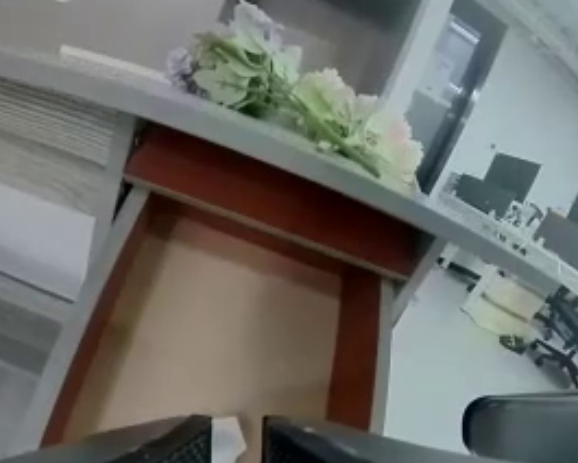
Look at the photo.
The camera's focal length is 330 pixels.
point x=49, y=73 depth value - 0.115 meters
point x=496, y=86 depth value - 3.020 meters
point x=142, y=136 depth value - 0.183 meters
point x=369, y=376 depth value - 0.205 meters
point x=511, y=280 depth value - 2.291 meters
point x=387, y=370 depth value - 0.205 meters
